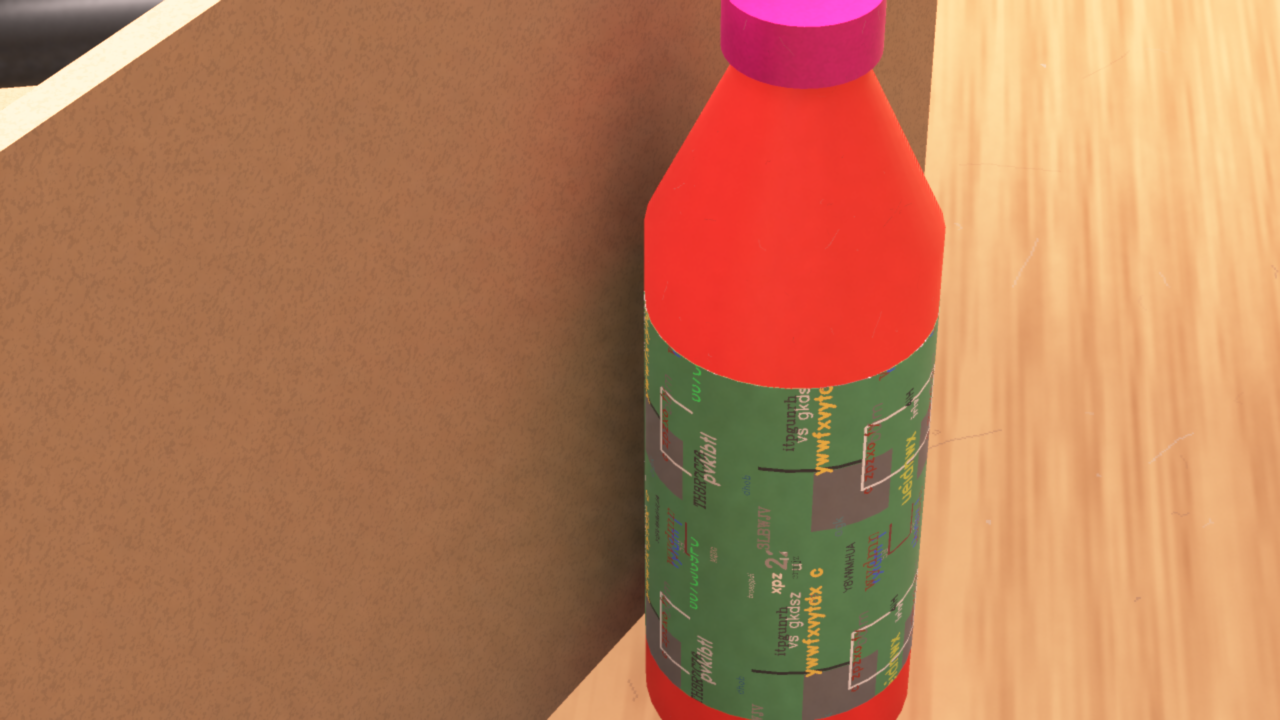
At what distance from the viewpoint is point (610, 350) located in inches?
22.02

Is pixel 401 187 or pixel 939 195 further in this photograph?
pixel 939 195

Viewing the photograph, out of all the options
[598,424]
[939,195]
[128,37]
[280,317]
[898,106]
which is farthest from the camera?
[939,195]

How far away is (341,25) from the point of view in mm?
436

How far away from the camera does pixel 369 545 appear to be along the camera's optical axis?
0.502 meters

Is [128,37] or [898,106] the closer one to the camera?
[128,37]

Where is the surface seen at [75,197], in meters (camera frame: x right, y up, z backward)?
(-0.081, 0.023, -0.394)

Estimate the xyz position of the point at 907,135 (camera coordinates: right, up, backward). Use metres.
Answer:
(0.064, 0.054, -0.657)

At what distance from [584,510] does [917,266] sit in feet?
0.330

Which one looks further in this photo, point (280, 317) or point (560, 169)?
point (560, 169)

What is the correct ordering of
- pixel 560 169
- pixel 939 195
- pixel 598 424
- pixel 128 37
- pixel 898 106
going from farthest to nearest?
pixel 939 195 → pixel 898 106 → pixel 598 424 → pixel 560 169 → pixel 128 37

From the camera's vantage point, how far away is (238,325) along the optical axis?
0.441m

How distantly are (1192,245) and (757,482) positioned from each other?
239mm

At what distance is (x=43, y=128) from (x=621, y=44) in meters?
0.160

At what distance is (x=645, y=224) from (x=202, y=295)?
0.122 metres

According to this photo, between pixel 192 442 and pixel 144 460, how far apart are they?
12 millimetres

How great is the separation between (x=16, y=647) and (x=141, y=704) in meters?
0.040

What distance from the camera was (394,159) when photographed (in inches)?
18.25

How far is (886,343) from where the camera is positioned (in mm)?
517

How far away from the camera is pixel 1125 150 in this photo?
765 millimetres

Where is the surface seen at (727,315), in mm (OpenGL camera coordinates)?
(16, 8, -511)

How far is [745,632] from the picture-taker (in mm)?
559

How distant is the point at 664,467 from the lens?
0.548m
